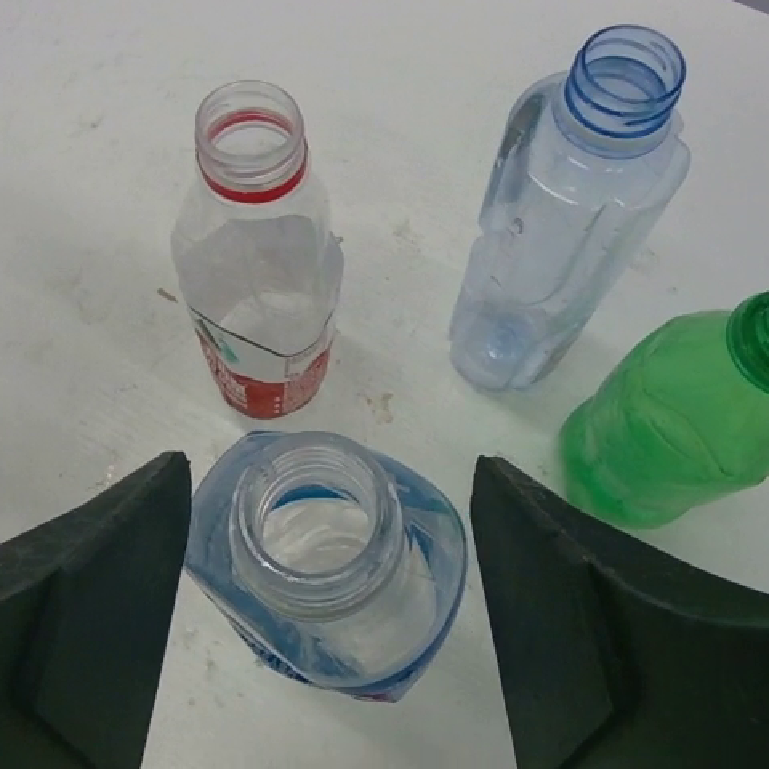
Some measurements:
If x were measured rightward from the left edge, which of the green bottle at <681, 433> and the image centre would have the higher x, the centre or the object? the object
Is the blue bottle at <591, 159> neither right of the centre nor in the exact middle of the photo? no
